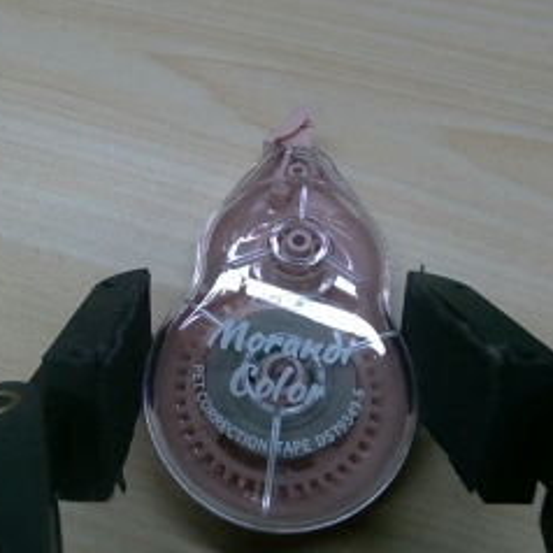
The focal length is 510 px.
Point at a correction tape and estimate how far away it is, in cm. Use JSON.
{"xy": [279, 396], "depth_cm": 7.9}
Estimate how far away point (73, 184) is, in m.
0.135
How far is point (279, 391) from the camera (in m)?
0.079
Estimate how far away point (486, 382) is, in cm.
7.0
